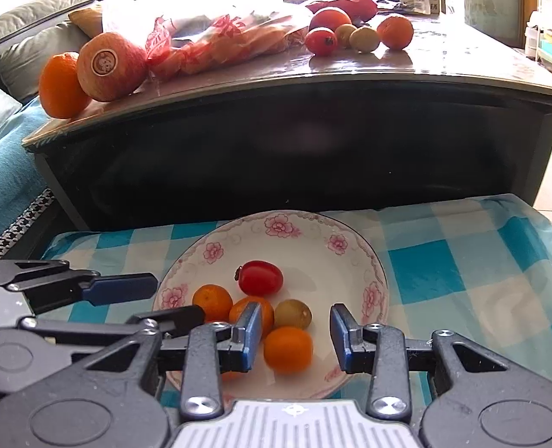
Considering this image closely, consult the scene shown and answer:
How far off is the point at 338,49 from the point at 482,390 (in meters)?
0.30

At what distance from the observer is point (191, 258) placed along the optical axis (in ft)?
0.93

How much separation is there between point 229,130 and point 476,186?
246 mm

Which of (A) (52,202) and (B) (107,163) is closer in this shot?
(B) (107,163)

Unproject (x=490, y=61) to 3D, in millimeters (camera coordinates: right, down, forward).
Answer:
(196, -156, 222)

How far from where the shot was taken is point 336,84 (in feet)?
0.76

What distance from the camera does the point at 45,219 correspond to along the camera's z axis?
1.442ft

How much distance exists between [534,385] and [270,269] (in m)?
0.21

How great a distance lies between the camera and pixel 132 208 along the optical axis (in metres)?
0.37

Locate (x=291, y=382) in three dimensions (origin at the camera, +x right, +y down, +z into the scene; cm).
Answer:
(0.9, 10.8, 20.0)

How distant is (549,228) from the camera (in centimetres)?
22.0

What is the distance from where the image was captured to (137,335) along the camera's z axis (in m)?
0.09

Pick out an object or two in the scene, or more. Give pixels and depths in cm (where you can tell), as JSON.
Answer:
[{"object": "dark glass-topped counter", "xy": [464, 66]}, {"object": "white floral-rimmed plate", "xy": [317, 238], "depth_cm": 27.9}]

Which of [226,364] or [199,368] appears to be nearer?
[199,368]

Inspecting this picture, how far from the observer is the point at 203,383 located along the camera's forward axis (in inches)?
2.46

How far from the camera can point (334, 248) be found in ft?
0.88

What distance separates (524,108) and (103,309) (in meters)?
0.45

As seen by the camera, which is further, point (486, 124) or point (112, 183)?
point (112, 183)
